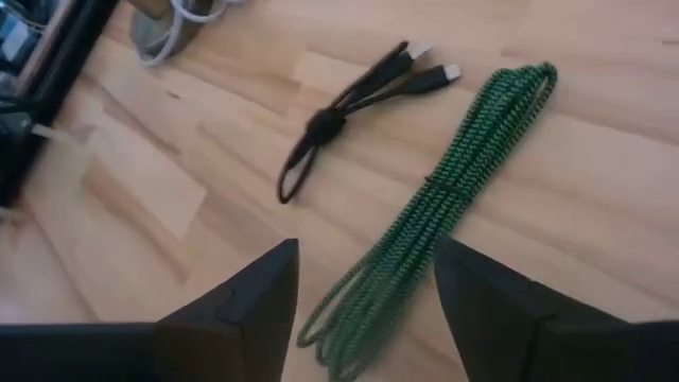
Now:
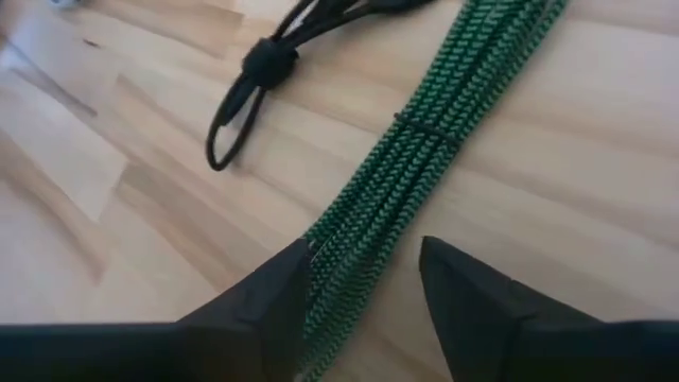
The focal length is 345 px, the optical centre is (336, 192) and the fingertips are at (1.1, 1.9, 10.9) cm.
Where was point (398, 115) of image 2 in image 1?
[427, 177]
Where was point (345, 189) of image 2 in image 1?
[390, 229]
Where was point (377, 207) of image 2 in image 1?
[412, 242]
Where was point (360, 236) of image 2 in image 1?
[400, 262]
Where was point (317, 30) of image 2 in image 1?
[361, 105]
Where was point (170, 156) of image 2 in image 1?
[242, 190]
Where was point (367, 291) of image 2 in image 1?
[404, 300]
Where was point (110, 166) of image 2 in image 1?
[193, 194]
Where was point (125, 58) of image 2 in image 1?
[204, 110]
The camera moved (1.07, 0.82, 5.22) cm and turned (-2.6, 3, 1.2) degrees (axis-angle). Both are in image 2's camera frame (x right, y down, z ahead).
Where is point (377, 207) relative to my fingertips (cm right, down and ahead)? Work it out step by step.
In image 1: (412, 242)
Lens distortion: small, but the point shifts too little to triangulate reliably
Depth ≈ 11.5 cm
Right of the camera = (x − centre x) × depth ÷ focal length = (377 − 336) × 11.5 ÷ 345 = 1.4 cm
Down from the camera = (y − centre y) × depth ÷ focal length = (207 − 192) × 11.5 ÷ 345 = 0.5 cm
Offset = (right, down, depth) − fingertips = (1.4, 0.5, 11.5) − (1.1, 1.9, 10.9) = (0.3, -1.4, 0.6) cm
Between the fingers? maybe
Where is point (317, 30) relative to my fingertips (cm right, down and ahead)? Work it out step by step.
In image 1: (361, 105)
Lens distortion: small
Without the rotation = (361, 105) rotated by (2.6, -3, -1.2) degrees = (341, 88)
Disparity in y = 88 − 30 = 58 px
Pixels from centre = 88 − 192 = -104 px
Depth = (focal length × move down − pixels from centre × move ahead) ÷ disparity = (345 × 0.82 − (-104) × 5.22) ÷ 58 = (282.9 − (-542.88)) ÷ 58 = 825.78 ÷ 58 = 14.2 cm
Right of the camera = (x − centre x) × depth ÷ focal length = (317 − 336) × 14.2 ÷ 345 = -0.8 cm
Down from the camera = (y − centre y) × depth ÷ focal length = (30 − 192) × 14.2 ÷ 345 = -6.7 cm
Offset = (right, down, depth) − fingertips = (-0.8, -6.7, 14.2) − (1.1, 1.9, 10.9) = (-1.9, -8.6, 3.3) cm
Between the fingers? no
